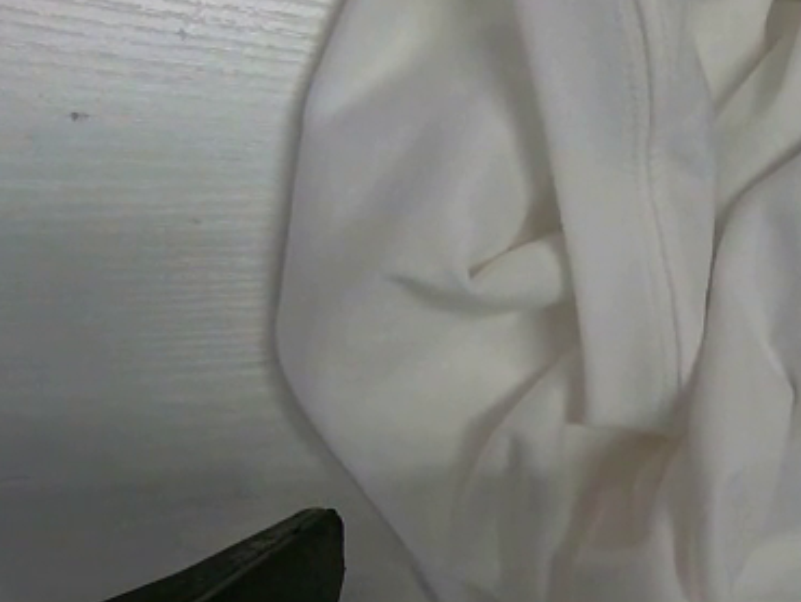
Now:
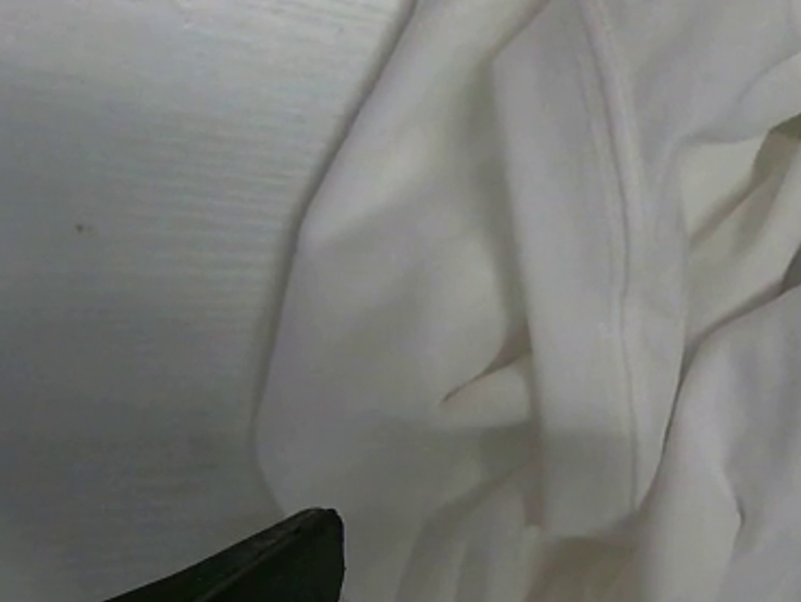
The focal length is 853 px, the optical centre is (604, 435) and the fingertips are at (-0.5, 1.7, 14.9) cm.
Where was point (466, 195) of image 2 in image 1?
[476, 55]
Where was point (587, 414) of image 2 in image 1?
[623, 283]
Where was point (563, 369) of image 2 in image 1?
[593, 231]
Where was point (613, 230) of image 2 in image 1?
[634, 60]
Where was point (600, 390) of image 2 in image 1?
[634, 254]
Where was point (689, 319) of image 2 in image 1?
[718, 180]
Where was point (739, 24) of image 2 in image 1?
out of view
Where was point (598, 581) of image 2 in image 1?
[649, 478]
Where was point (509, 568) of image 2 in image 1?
[556, 463]
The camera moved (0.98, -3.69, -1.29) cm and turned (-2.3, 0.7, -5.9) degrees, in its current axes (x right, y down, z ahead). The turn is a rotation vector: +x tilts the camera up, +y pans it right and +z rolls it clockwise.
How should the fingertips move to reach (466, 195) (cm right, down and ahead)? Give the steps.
In image 1: (476, 55)
Lens distortion: small
With the camera's turn undone = (476, 55) rotated by (2.3, -0.7, 5.9) degrees = (505, 1)
Parallax in y = 1 - 195 = -194 px
Pixels from centre = 1 - 435 = -434 px
Depth = (focal length × move down - pixels from centre × move ahead) / parallax = (853 × (-3.69) - (-434) × (-1.29)) / (-194) = (-3147.57 - 559.86) / (-194) = -3707.43 / (-194) = 19.1 cm
Right of the camera = (x - centre x) × depth / focal length = (466 - 604) × 19.1 / 853 = -3.1 cm
Down from the camera = (y - centre y) × depth / focal length = (195 - 435) × 19.1 / 853 = -5.4 cm
From the fingertips = (right, down, depth) - fingertips = (-3.1, -5.4, 19.1) - (-0.5, 1.7, 14.9) = (-2.6, -7.1, 4.2) cm
Between the fingers? no
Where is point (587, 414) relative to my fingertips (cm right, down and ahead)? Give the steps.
In image 1: (623, 283)
Lens distortion: small
With the camera's turn undone = (623, 283) rotated by (2.3, -0.7, 5.9) degrees = (630, 250)
Parallax in y = 250 - 414 = -164 px
Pixels from centre = 250 - 435 = -185 px
Depth = (focal length × move down - pixels from centre × move ahead) / parallax = (853 × (-3.69) - (-185) × (-1.29)) / (-164) = (-3147.57 - 238.65) / (-164) = -3386.22 / (-164) = 20.6 cm
Right of the camera = (x - centre x) × depth / focal length = (587 - 604) × 20.6 / 853 = -0.4 cm
Down from the camera = (y - centre y) × depth / focal length = (414 - 435) × 20.6 / 853 = -0.5 cm
From the fingertips = (right, down, depth) - fingertips = (-0.4, -0.5, 20.6) - (-0.5, 1.7, 14.9) = (0.1, -2.2, 5.7) cm
Between the fingers? no
